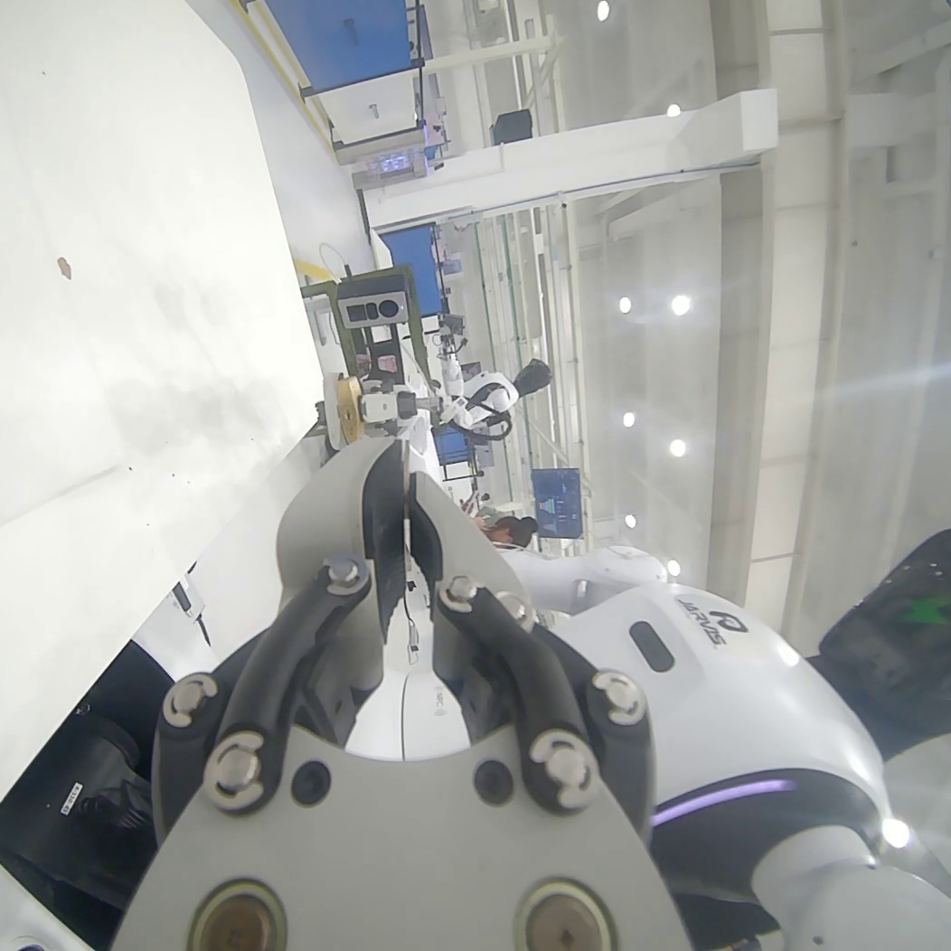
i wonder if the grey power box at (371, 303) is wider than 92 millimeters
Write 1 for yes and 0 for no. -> 0
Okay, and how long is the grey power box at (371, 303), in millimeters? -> Roughly 61 millimeters
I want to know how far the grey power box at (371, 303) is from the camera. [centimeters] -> Roughly 38.1 centimeters
